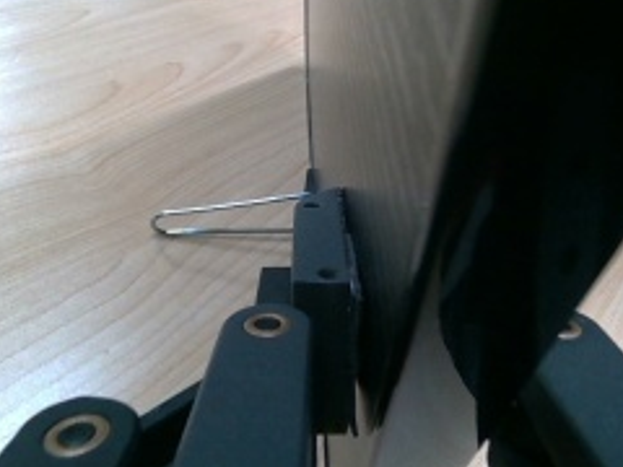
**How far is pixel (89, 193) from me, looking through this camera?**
253 mm

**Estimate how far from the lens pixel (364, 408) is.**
86 mm

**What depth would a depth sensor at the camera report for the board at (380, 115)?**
77 mm

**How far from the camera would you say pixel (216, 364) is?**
69 mm

